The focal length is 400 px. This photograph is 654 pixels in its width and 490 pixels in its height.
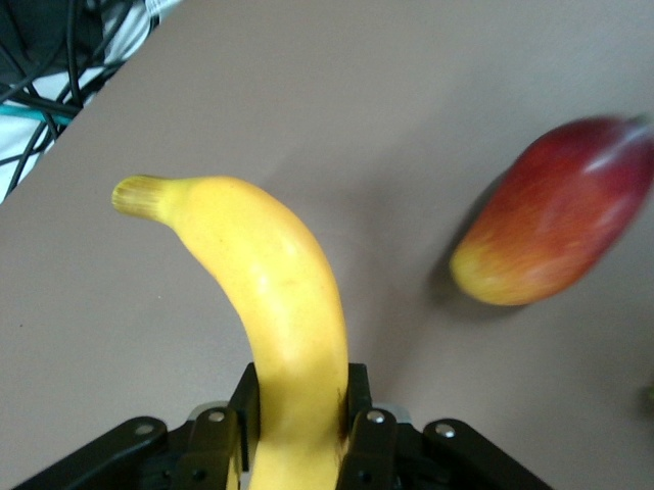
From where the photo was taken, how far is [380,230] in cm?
26.1

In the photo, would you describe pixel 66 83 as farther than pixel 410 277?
Yes

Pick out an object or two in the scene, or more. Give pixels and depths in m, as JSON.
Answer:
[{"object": "yellow banana", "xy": [276, 296], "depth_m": 0.133}, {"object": "elongated red-yellow fruit", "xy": [557, 230], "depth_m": 0.191}]

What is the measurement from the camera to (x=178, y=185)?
0.153 meters

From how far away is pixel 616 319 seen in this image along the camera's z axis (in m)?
0.237

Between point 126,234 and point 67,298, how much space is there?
0.229ft

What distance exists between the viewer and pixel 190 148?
0.285 metres

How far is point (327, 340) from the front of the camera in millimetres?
137

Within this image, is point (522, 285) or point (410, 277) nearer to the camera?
point (522, 285)

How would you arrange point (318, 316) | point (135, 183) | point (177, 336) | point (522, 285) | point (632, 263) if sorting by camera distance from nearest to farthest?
point (318, 316) → point (135, 183) → point (522, 285) → point (632, 263) → point (177, 336)

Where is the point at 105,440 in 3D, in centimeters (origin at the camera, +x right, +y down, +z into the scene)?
(-6.0, 5.1, 10.4)

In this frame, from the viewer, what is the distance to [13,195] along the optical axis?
12.21 inches

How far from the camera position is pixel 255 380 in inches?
5.74

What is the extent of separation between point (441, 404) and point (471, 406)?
0.060 feet

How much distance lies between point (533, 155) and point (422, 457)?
0.163 meters

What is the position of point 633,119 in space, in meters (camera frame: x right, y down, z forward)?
(0.182, -0.078, 0.236)

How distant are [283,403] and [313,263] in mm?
49

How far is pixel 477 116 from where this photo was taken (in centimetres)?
25.1
